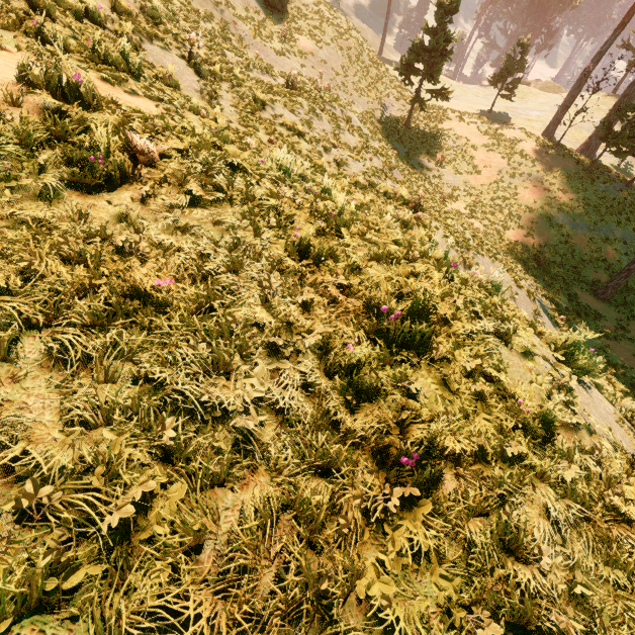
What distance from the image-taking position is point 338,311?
2615 millimetres

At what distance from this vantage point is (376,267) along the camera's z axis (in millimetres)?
3453

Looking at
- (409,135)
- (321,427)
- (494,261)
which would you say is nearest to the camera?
(321,427)

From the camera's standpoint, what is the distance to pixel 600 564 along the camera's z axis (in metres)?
2.12

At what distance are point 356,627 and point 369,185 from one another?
12810mm

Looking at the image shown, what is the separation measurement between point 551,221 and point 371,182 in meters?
18.0

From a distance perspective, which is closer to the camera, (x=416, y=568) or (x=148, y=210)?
(x=416, y=568)

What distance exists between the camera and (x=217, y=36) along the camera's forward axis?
1585 centimetres

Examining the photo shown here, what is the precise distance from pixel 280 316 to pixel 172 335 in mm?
737

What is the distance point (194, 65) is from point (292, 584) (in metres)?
13.0

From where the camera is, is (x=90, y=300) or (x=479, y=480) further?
(x=479, y=480)

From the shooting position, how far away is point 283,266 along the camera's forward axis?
2.86m

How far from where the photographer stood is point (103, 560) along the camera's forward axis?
4.05ft

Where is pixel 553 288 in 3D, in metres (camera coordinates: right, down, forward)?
(13.52, -1.65, 18.49)

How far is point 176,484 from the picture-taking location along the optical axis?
1507 millimetres

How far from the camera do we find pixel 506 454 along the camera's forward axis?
2320 mm

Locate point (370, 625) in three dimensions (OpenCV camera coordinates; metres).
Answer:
(0.26, 1.49, 1.56)

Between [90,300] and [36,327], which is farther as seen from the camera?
[90,300]

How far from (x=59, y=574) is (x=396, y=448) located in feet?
5.73

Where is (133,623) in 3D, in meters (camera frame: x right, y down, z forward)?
(-0.68, 1.13, 1.20)

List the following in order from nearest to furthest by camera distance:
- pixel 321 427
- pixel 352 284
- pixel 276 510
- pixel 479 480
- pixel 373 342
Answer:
pixel 276 510
pixel 321 427
pixel 479 480
pixel 373 342
pixel 352 284

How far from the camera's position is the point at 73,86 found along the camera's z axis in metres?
3.07

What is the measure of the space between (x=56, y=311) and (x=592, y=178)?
3465cm
